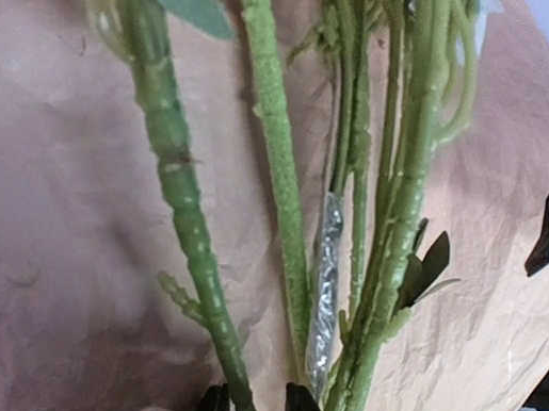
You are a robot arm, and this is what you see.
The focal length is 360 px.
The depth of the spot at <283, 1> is 101 mm.
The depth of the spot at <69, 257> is 62 mm.
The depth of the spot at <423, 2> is 68 mm.
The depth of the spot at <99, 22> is 63 mm.
